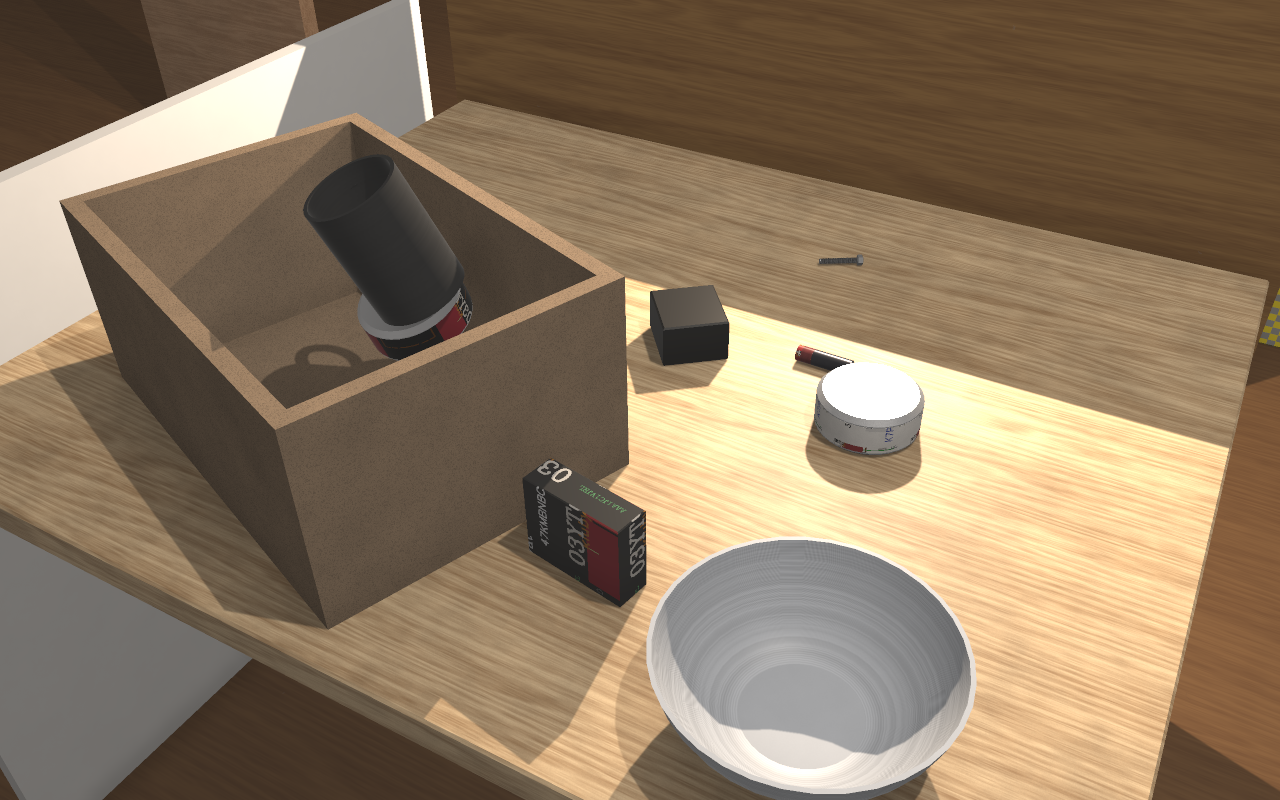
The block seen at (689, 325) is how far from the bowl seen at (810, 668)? roughly 13.8 inches
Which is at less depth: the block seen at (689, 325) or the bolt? the block
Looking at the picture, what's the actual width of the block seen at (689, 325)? roughly 2.6 inches
